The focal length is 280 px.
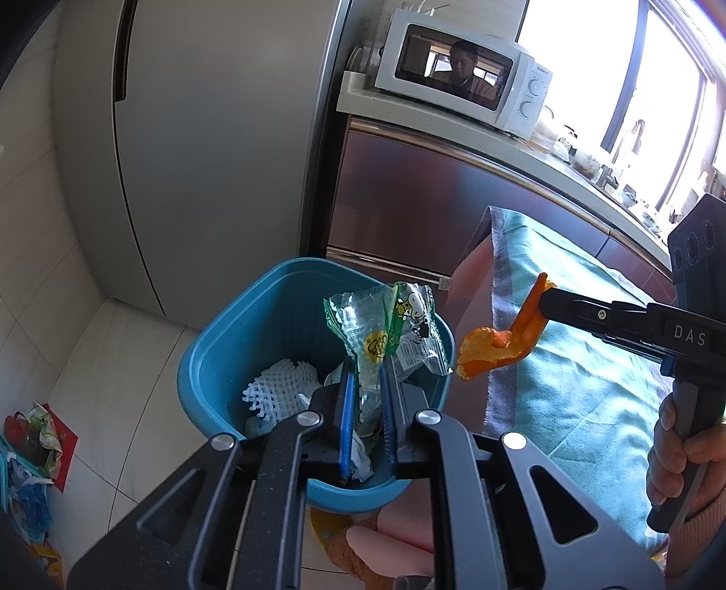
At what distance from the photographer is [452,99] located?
1.841ft

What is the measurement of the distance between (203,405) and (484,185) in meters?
0.60

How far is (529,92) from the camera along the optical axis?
0.50 metres

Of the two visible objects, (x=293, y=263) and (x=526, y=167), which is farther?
(x=526, y=167)

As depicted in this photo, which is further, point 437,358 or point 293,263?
point 293,263

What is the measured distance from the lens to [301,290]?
0.955ft

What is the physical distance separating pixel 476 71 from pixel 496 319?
2.176 ft

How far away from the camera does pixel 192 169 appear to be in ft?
1.51

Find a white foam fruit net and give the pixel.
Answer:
(277, 386)

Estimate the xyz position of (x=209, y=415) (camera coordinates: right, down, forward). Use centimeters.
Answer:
(-10.2, 7.9, 14.8)

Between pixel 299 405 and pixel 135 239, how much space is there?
75.2 cm

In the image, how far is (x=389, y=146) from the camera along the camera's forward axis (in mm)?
500

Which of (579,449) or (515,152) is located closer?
(579,449)

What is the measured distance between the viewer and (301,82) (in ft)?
1.14

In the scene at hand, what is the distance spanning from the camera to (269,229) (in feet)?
1.83

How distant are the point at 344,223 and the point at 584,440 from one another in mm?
613

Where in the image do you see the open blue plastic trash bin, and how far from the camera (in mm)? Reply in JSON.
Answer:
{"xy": [218, 345], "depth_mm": 209}

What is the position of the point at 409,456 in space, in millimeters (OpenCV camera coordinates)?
(12, 46, 69)

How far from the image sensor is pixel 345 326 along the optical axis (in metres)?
0.14
